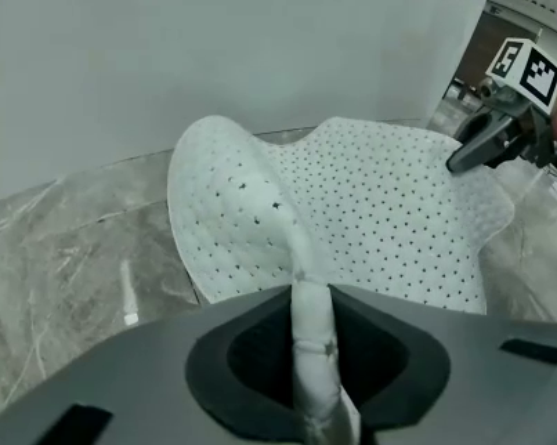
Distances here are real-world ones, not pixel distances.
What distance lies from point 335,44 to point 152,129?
0.347 meters

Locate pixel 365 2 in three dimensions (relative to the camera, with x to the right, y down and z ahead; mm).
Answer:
(144, -389, 223)

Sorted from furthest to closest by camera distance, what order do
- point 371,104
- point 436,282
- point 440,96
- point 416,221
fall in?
point 440,96 > point 371,104 > point 416,221 > point 436,282

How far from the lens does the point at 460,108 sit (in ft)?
3.468

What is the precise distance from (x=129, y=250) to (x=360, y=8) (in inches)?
20.07

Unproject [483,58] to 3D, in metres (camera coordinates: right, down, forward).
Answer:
(1.349, -1.049, 0.711)

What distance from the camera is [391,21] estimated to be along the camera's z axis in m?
0.268

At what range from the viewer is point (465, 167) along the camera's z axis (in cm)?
19.6

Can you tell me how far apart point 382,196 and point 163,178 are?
0.972 feet

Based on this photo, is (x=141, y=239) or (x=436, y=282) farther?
(x=141, y=239)

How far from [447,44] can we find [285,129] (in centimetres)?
60.4

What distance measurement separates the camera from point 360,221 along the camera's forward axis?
0.723ft

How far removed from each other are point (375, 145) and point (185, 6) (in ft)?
1.002

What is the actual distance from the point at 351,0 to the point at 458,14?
17.89 inches

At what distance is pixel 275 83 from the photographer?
0.310 metres

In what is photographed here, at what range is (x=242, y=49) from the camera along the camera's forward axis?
240 millimetres

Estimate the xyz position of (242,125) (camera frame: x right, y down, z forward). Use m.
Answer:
(-0.069, -0.175, 0.353)

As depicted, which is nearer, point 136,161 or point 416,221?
point 416,221

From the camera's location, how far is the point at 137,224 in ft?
0.761

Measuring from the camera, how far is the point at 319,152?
0.283 m

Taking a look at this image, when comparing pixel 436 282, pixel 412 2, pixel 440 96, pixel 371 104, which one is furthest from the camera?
pixel 440 96

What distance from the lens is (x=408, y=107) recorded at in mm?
535
